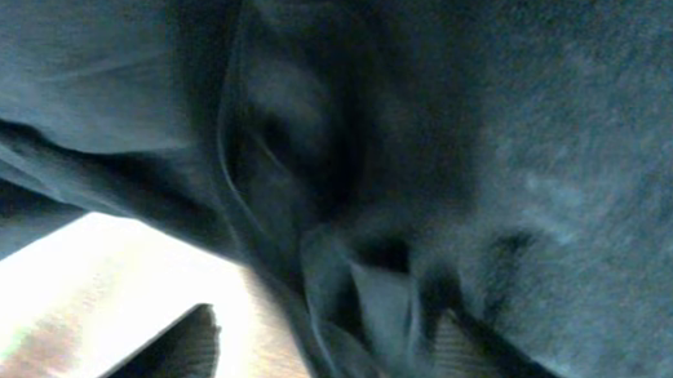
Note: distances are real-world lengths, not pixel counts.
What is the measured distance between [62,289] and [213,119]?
195 millimetres

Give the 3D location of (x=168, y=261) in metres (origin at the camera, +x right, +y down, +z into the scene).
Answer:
(-0.084, 0.036, 0.208)

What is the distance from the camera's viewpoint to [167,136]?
13.4 centimetres

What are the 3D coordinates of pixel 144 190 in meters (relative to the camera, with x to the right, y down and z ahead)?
(-0.070, 0.000, 0.150)

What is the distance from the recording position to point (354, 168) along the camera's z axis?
0.409 feet

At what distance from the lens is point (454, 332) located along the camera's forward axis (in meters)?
0.085

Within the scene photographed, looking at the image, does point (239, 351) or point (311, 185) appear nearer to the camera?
point (311, 185)

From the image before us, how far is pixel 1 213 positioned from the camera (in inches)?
6.91

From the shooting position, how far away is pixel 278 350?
21.3 centimetres

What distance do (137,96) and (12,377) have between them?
0.342 metres

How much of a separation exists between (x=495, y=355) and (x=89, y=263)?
0.754 ft

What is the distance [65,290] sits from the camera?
251mm

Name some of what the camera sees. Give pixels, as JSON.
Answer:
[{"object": "shirt", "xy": [536, 136]}]

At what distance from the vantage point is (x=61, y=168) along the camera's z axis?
0.150 metres

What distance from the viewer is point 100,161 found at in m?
0.149

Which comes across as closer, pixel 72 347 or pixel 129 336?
pixel 129 336

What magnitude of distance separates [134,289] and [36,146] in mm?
107

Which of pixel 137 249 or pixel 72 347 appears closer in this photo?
pixel 137 249
